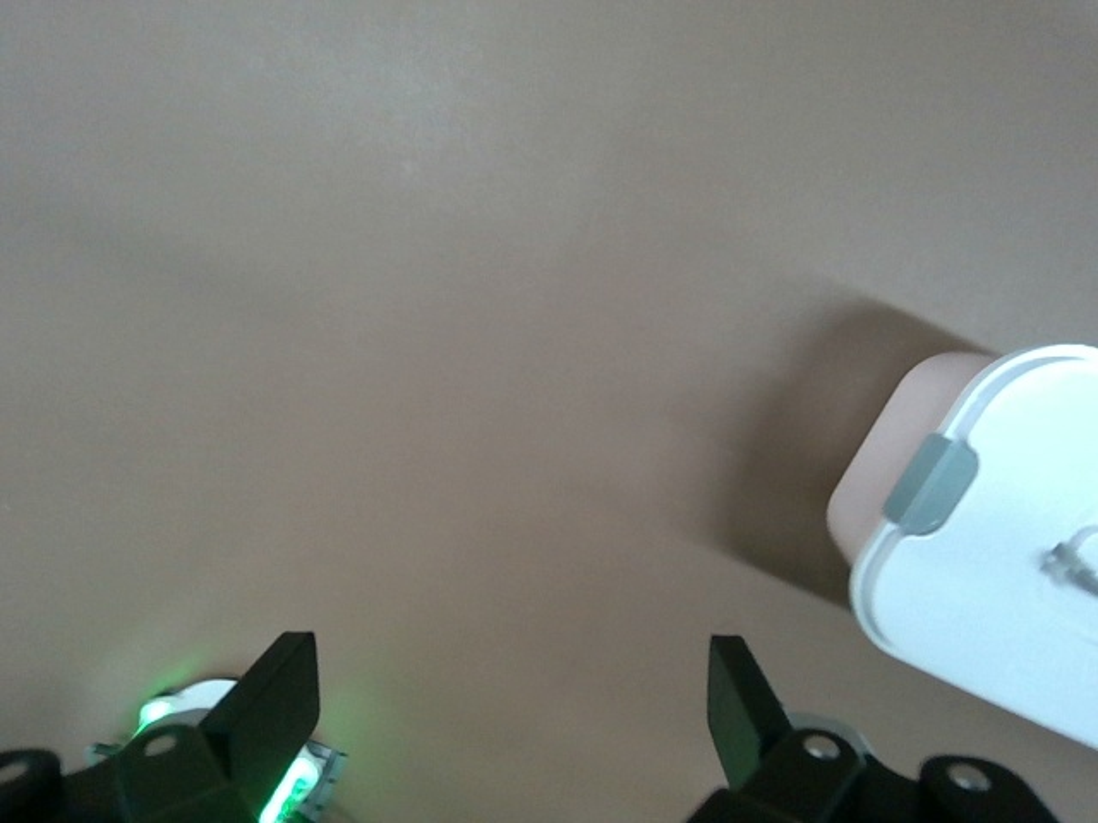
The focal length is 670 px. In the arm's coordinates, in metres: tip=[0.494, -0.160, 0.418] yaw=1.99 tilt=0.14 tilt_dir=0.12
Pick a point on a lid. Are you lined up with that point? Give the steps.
Lid: pixel (973, 583)
Spot straight below the gripper: (562, 382)
Gap right in the image ≈ 0.278 m
Gap up in the image ≈ -0.115 m
Image right, in the arm's axes = (cos(yaw), sin(yaw)) = (cos(1.99), sin(1.99)) = (-0.407, 0.913)
Image up, in the arm's axes = (-sin(yaw), cos(yaw)) = (-0.913, -0.407)
Move = gap right × image right + gap up × image up = 0.278 × (-0.407, 0.913) + (-0.115) × (-0.913, -0.407) = (-0.008, 0.301) m
New position = tip + move = (0.494, -0.160) + (-0.008, 0.301) = (0.486, 0.141) m
Length of the move = √((-0.008)² + 0.301²) = 0.301 m
Lined up (within 0.02 m)? 0.301 ≥ 0.02, so no
